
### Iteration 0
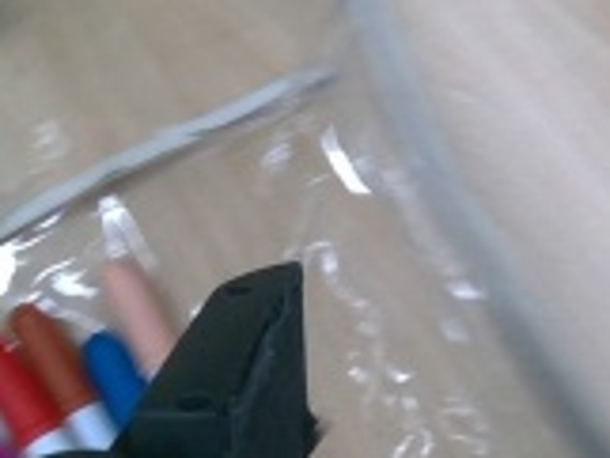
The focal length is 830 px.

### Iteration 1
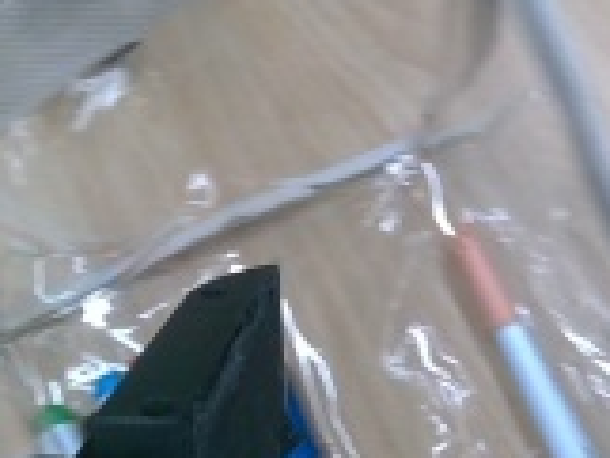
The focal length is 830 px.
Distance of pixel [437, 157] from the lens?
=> It's 36.1 centimeters away.
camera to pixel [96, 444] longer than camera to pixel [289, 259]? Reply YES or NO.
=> NO
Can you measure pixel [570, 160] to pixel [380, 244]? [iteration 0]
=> About 9.0 centimeters.
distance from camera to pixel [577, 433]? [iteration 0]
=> Maybe 30.6 centimeters.
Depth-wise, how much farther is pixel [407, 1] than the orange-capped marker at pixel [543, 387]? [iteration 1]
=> Just about 8.6 centimeters.
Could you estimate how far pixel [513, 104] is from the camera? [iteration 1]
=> 36.9 centimeters from the camera.
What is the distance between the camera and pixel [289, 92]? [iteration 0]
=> I'd estimate 35.5 centimeters.
